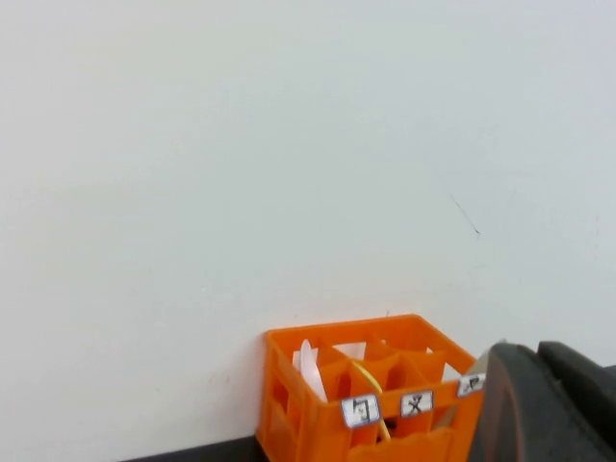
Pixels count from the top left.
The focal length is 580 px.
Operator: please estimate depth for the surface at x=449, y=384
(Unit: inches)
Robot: I'd estimate 22.9 inches.
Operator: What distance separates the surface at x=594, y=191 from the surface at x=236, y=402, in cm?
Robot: It's about 53.4 centimetres.
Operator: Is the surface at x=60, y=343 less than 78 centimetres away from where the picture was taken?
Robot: Yep.
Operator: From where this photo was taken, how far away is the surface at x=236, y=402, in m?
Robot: Approximately 0.658 metres.
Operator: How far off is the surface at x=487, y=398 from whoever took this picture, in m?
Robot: Depth: 0.115 metres.
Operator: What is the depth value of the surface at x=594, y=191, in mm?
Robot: 772 millimetres or so.
